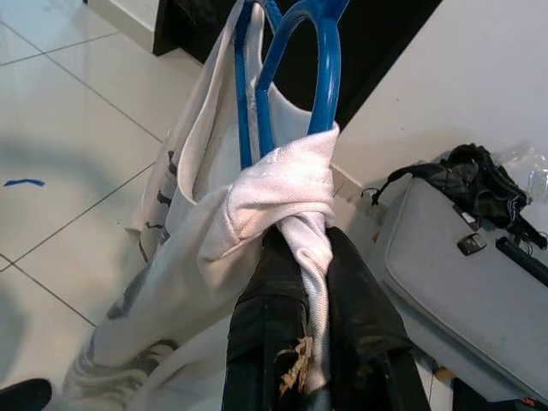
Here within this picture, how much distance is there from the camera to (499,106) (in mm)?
952

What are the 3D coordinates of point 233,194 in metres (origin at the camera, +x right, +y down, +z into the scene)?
(-0.010, -0.001, 0.084)

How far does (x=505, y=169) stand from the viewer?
3.209 ft

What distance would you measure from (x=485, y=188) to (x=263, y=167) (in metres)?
1.040

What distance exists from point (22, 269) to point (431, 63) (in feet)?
3.881

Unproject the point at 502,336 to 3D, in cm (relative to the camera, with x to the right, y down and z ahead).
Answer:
(52.2, 31.2, 78.7)

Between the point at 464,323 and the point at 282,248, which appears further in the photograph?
the point at 464,323

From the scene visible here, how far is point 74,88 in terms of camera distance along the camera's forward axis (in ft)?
3.708

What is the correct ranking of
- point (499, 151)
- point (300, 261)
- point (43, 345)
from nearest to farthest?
point (300, 261) < point (43, 345) < point (499, 151)

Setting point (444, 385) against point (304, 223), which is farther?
point (444, 385)

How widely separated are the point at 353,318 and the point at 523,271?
1.120 metres

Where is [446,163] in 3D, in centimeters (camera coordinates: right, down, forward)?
(52.0, -11.2, 104.0)

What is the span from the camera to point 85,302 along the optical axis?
817 millimetres

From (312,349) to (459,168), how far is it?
106.0 cm

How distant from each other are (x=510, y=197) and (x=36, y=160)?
1.307 m

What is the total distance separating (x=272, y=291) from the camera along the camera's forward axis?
0.063m

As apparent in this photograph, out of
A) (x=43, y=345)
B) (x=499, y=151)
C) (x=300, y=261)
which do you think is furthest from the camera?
(x=499, y=151)

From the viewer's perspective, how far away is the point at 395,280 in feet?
2.587

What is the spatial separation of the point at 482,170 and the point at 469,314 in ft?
1.346

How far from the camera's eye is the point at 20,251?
32.34 inches

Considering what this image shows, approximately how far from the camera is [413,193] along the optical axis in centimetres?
97.2

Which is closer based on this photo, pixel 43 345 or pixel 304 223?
pixel 304 223

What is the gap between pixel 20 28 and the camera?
117.3 centimetres
